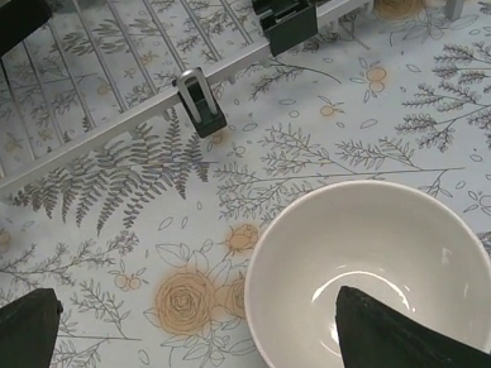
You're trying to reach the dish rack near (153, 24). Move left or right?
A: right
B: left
B: left
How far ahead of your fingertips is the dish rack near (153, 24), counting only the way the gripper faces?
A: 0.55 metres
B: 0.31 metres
B: 0.31 metres
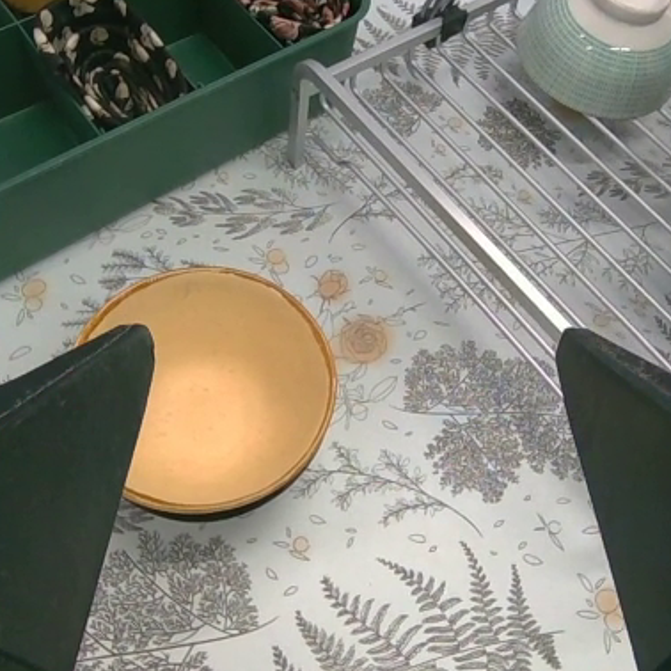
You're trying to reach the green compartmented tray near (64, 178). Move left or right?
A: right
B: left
B: left
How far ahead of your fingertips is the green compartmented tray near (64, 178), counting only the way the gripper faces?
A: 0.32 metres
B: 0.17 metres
B: 0.17 metres
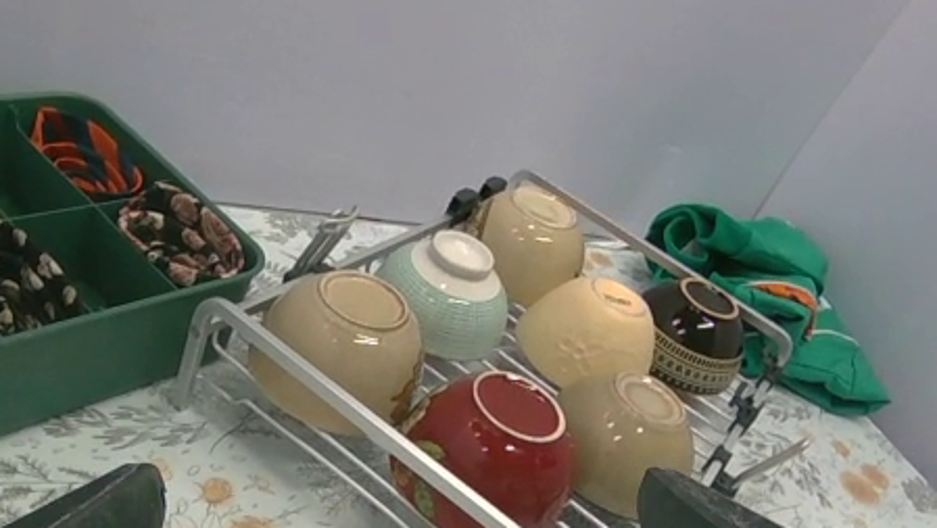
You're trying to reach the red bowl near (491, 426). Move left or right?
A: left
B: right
B: right
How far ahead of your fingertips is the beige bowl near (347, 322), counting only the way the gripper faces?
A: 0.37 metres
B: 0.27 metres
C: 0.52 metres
B: 0.27 metres
